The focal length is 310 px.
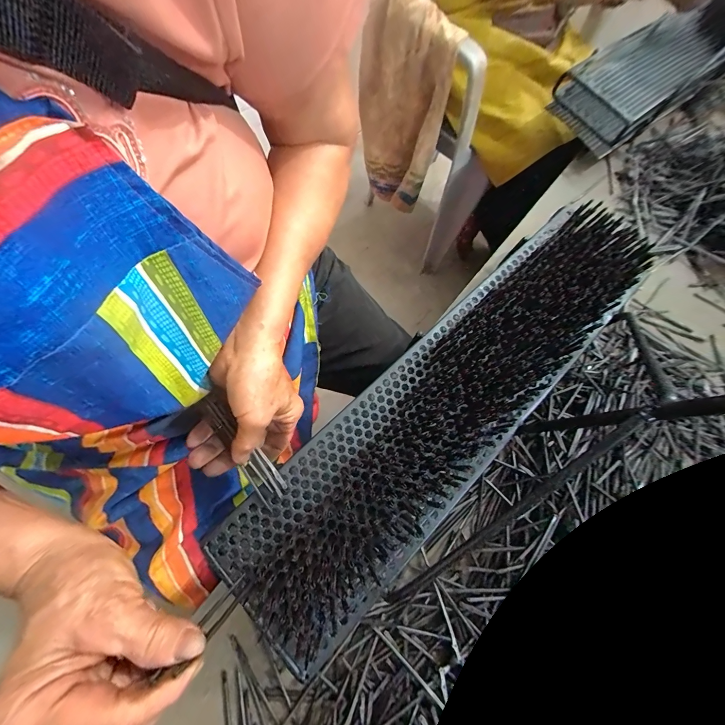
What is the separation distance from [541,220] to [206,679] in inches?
34.12

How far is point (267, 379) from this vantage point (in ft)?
0.820

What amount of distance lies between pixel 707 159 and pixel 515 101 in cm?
36.4

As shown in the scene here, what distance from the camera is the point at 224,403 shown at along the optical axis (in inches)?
11.34

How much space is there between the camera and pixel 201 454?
0.273m

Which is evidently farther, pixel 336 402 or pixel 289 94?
pixel 336 402

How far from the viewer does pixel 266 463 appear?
294 millimetres

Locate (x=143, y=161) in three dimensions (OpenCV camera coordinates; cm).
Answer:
(-11.1, -10.2, 15.8)

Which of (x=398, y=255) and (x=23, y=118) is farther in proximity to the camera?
(x=398, y=255)

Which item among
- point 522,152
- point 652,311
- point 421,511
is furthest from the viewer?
point 522,152

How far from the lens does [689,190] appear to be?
511mm

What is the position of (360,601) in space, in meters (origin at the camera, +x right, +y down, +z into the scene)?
(-0.002, 0.211, 0.275)

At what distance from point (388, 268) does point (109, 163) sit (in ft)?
3.445

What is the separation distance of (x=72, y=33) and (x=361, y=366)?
0.404 metres

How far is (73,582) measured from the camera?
17.6cm

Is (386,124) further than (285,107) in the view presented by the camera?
Yes

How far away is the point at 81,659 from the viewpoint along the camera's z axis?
0.529 ft

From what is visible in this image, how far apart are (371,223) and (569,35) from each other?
25.90 inches

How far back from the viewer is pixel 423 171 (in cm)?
77.4

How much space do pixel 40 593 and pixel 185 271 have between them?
197mm

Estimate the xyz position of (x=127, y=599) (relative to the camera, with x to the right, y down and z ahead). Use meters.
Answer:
(-0.134, 0.135, 0.177)

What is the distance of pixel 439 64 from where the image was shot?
1.932 feet

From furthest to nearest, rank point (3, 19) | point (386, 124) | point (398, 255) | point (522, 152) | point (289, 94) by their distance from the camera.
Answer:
point (398, 255), point (386, 124), point (522, 152), point (289, 94), point (3, 19)
